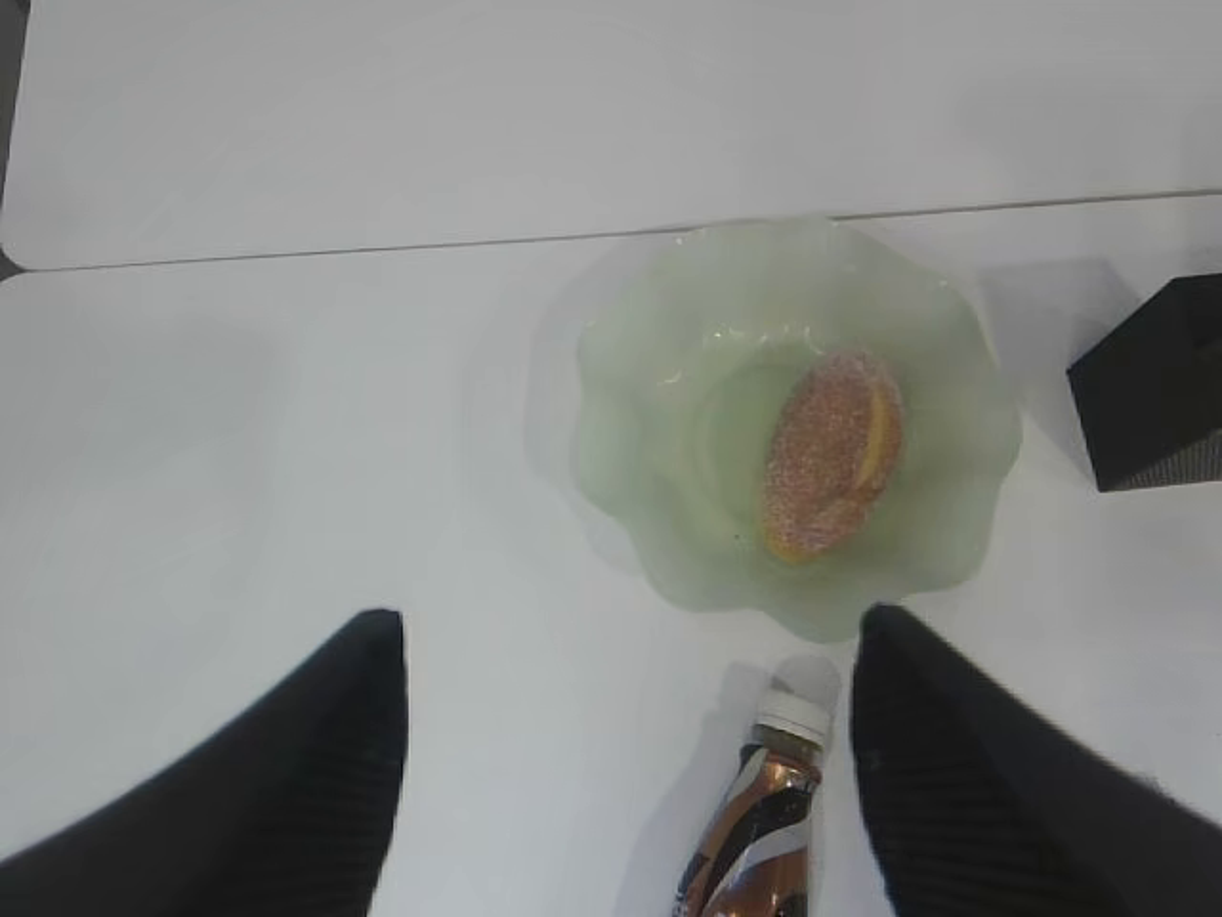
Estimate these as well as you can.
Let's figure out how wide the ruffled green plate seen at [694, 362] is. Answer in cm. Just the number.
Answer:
21.1
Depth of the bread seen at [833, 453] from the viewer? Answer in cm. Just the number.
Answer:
44.5
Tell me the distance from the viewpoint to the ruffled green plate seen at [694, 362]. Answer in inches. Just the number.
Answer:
20.4
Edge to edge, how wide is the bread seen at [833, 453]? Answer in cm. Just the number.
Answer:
5.7
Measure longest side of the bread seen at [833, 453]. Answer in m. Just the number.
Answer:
0.110
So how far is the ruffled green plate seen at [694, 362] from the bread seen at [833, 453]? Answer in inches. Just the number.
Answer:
4.2
